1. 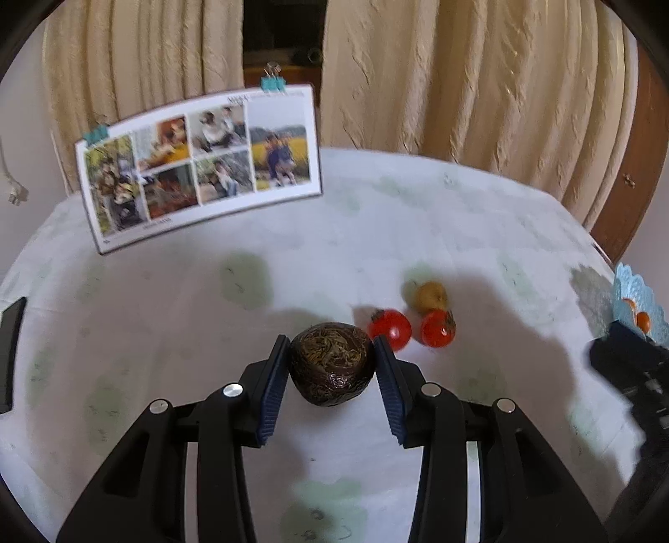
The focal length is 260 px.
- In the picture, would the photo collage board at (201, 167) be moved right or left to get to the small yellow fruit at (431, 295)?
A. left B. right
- B
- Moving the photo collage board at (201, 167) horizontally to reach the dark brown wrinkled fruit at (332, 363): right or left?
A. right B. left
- A
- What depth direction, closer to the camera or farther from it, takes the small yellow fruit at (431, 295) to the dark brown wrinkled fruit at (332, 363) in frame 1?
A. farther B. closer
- B
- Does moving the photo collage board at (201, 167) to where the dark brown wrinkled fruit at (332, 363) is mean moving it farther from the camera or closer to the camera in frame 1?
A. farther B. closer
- B
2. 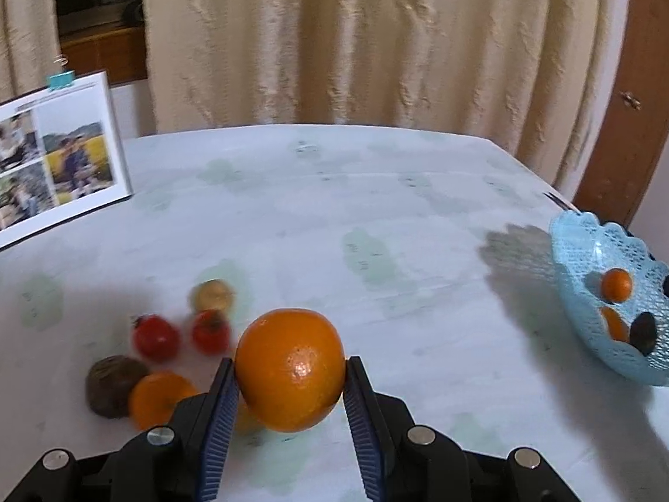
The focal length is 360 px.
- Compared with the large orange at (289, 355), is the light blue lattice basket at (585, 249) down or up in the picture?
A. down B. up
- B
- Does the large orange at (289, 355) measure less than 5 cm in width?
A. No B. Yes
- B
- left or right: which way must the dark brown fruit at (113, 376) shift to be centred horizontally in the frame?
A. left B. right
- B
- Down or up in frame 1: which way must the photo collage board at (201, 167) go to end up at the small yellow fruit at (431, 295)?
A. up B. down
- B
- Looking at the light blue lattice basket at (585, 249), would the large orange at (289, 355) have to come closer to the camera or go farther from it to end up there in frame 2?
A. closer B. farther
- B
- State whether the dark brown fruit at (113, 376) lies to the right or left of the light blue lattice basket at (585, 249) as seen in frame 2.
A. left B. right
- A
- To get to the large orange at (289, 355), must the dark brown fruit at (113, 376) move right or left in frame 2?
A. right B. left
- A
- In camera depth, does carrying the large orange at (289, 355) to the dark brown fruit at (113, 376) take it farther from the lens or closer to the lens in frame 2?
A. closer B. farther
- B
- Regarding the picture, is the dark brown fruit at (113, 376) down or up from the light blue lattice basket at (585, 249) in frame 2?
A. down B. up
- A
